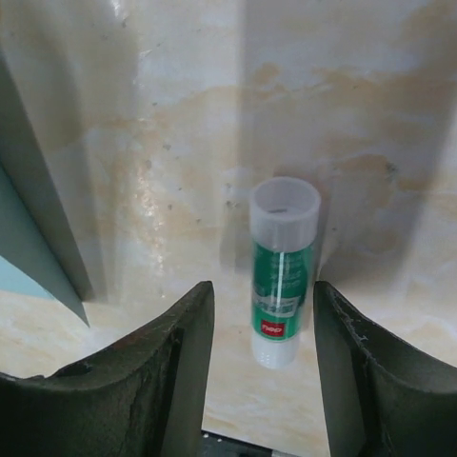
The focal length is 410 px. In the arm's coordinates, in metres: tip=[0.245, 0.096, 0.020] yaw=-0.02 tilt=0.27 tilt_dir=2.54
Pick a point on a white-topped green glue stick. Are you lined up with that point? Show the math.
White-topped green glue stick: pixel (284, 200)
Where the gripper would land: (263, 288)
Offset right in the picture ≈ 0.007 m
Offset up in the picture ≈ 0.043 m
Picture right, in the arm's axes = (cos(yaw), sin(yaw)) = (cos(-0.02), sin(-0.02)) = (1.000, -0.020)
Picture up, in the arm's axes = (-sin(yaw), cos(yaw)) = (0.020, 1.000)
Move = offset right · picture right + offset up · picture up = 0.007 · (1.000, -0.020) + 0.043 · (0.020, 1.000) = (0.008, 0.043) m
Goal = tip + move = (0.245, 0.096) + (0.008, 0.043) = (0.253, 0.139) m
Length of the move = √(0.008² + 0.043²) = 0.044 m
Lined up (within 0.02 m)? 0.044 ≥ 0.02, so no
